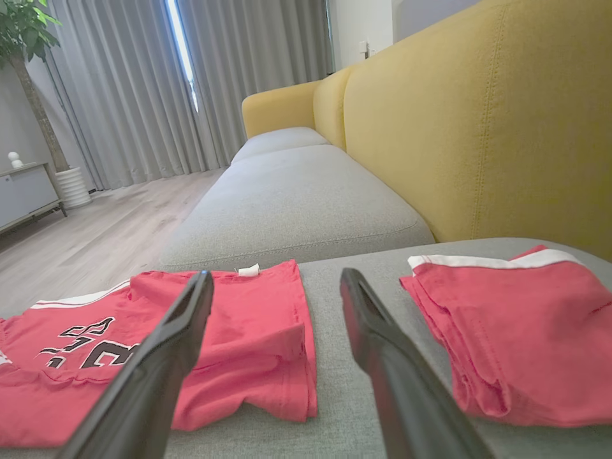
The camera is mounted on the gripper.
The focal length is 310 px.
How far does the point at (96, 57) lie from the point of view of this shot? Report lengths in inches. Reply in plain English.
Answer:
From the lens, the point at (96, 57) is about 123.3 inches away.
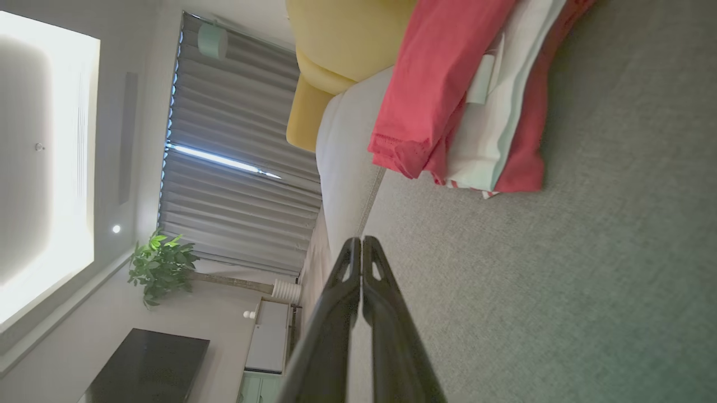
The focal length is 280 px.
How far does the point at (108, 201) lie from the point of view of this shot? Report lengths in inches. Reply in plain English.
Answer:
From the lens, the point at (108, 201) is about 116.4 inches away.
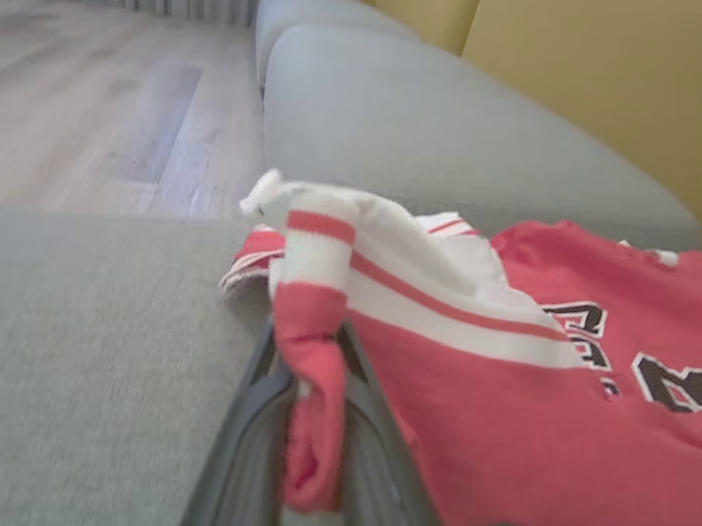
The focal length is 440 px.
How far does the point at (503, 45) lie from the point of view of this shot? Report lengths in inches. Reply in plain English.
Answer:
From the lens, the point at (503, 45) is about 48.7 inches away.
